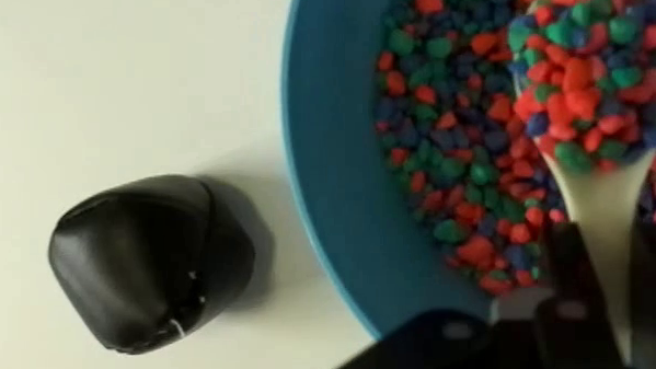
I'd like the distance from the camera to the plastic spoon located at <607, 204>. (in cm)
15.6 cm
From the camera, how far is the point at <308, 92>, in cm?
21.3 cm
Find the distance between the point at <310, 140> and the camera. (in cm)
21.3 cm
Less than 45 cm from the camera: is that where the point at <484, 105> is? (yes/no)
yes
Please report the distance between the lens and the point at <292, 142>. (in cm)
21.0 cm
